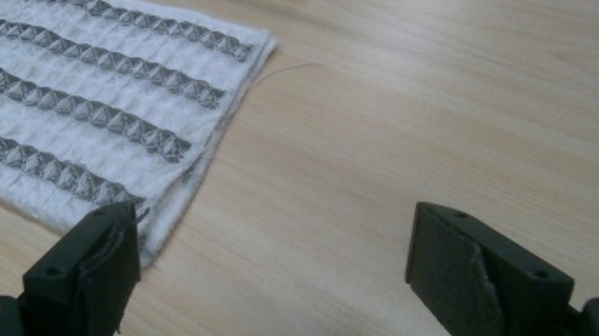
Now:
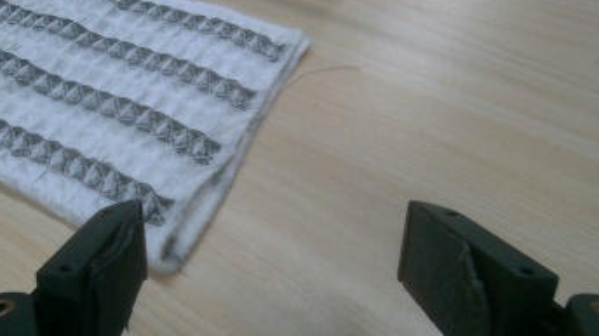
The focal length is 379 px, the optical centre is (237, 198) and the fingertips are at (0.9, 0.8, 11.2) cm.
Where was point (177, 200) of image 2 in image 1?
[148, 198]
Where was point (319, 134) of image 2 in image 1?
[286, 130]
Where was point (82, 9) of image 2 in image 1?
[55, 17]
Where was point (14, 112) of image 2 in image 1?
out of view
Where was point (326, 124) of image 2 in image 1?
[293, 120]
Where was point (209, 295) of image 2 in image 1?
[181, 287]
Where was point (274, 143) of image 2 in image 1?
[242, 140]
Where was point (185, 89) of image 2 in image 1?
[156, 91]
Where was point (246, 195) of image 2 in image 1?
[216, 191]
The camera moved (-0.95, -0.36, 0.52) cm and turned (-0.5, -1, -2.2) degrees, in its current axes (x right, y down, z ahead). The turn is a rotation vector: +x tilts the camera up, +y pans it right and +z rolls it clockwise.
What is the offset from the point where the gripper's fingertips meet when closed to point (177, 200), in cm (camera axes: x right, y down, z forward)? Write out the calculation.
Same point in image 1: (148, 198)
Lens distortion: small
Corrected for the turn = (148, 198) rotated by (0.5, 1, 2.2) degrees = (155, 191)
Disparity in x = 155 − 177 = -22 px
Pixels from centre = 155 − 237 = -82 px
Depth = (focal length × move right − pixels from centre × move ahead) / disparity = (379 × (-0.95) − (-82) × 0.52) / (-22) = (-360.05 − (-42.64)) / (-22) = -317.41 / (-22) = 14.4 cm
Right of the camera = (x − centre x) × depth / focal length = (177 − 237) × 14.4 / 379 = -2.3 cm
Down from the camera = (y − centre y) × depth / focal length = (200 − 198) × 14.4 / 379 = 0.1 cm
Offset = (right, down, depth) − fingertips = (-2.3, 0.1, 14.4) − (0.9, 0.8, 11.2) = (-3.2, -0.7, 3.2) cm
Between the fingers? no
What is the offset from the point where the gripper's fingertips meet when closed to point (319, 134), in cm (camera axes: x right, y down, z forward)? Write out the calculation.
Same point in image 1: (286, 130)
Lens distortion: small
Corrected for the turn = (286, 130) rotated by (0.5, 1, 2.2) degrees = (295, 128)
Disparity in x = 295 − 319 = -24 px
Pixels from centre = 295 − 237 = 58 px
Depth = (focal length × move right − pixels from centre × move ahead) / disparity = (379 × (-0.95) − 58 × 0.52) / (-24) = (-360.05 − 30.16) / (-24) = -390.21 / (-24) = 16.3 cm
Right of the camera = (x − centre x) × depth / focal length = (319 − 237) × 16.3 / 379 = 3.5 cm
Down from the camera = (y − centre y) × depth / focal length = (134 − 198) × 16.3 / 379 = -2.8 cm
Offset = (right, down, depth) − fingertips = (3.5, -2.8, 16.3) − (0.9, 0.8, 11.2) = (2.6, -3.6, 5.1) cm
Between the fingers? no
